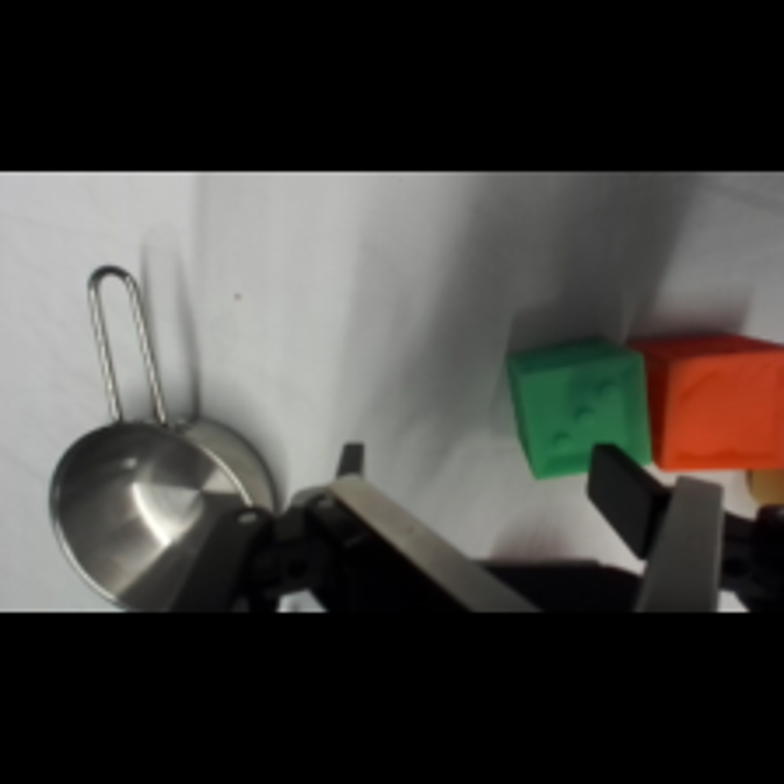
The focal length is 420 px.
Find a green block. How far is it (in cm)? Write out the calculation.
Location: (572, 397)
Opposite edges: (518, 417), (646, 397)
Size in the image = sqrt((646 - 518)^2 + (417 - 397)^2) = 130 px
True size: about 5.5 cm
Depth = focal length * true size / size in the image = 420 * 5.5 / 130 = 17.8 cm
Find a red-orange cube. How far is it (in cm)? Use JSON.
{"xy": [715, 404], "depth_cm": 17.7}
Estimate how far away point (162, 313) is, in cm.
26.0
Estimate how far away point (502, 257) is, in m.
0.227
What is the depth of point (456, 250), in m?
0.229
